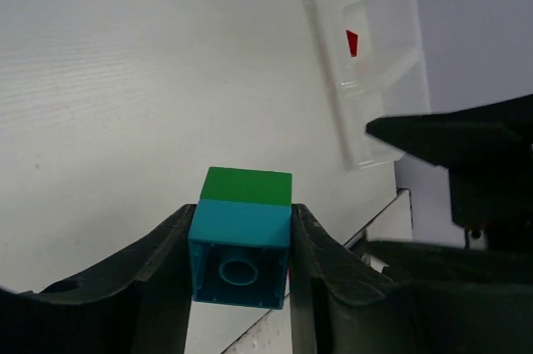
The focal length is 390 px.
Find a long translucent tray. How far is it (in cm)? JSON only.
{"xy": [370, 92], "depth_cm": 53.9}
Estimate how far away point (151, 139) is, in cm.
35.4
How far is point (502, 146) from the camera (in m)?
0.215
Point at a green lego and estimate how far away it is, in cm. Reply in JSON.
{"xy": [246, 186], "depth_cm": 13.9}
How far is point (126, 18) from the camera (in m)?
0.329
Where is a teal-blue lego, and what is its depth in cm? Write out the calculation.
Location: (238, 255)
Endpoints: (234, 304), (242, 203)
Span in the image = √((242 − 234)² + (304 − 203)²) = 101 px
Physical span ≈ 3.6 cm
Distance from the camera = focal length × physical span ÷ span in the image = 390 × 3.6 ÷ 101 = 13.9 cm
